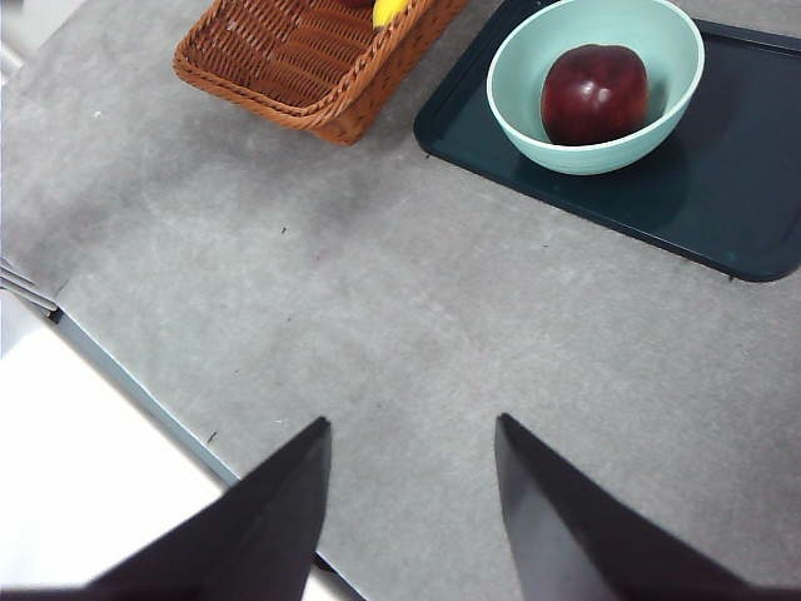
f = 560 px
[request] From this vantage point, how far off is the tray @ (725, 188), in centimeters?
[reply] 33.0 cm
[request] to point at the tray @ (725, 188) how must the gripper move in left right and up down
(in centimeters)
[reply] Right by 18.2 cm / up by 1.3 cm
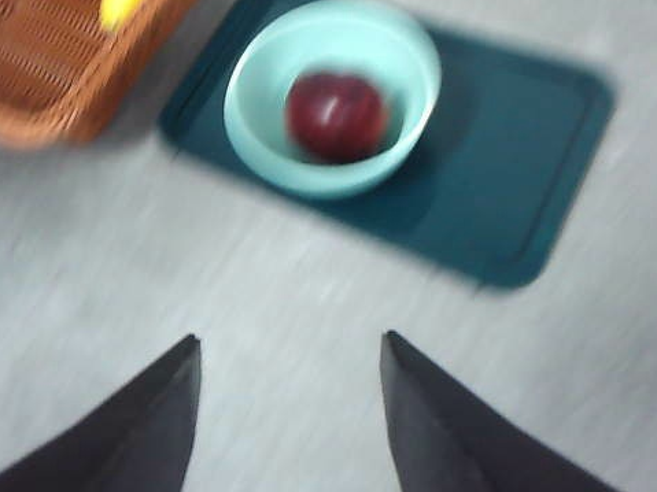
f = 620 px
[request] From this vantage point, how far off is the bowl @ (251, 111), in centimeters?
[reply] 38.2 cm
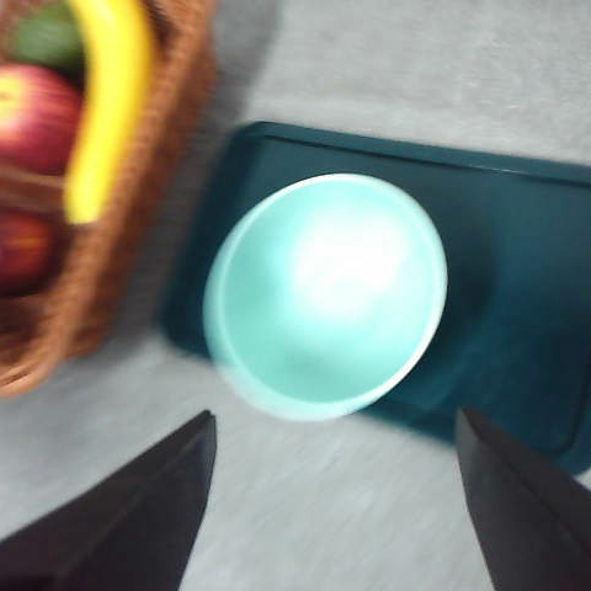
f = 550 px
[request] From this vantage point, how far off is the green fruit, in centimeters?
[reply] 38.1 cm
